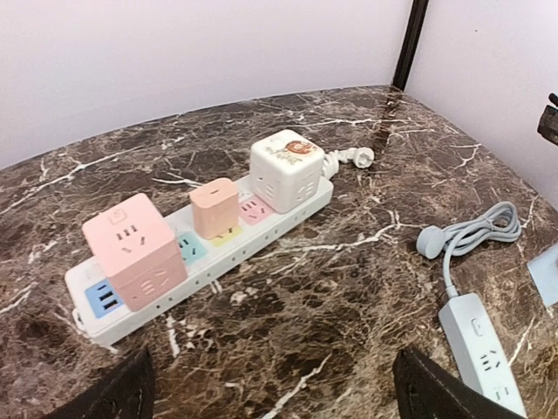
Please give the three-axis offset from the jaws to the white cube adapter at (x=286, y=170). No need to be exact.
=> right 1 centimeter, up 1 centimeter, forward 19 centimeters
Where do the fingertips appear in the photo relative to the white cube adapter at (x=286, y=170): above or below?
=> below
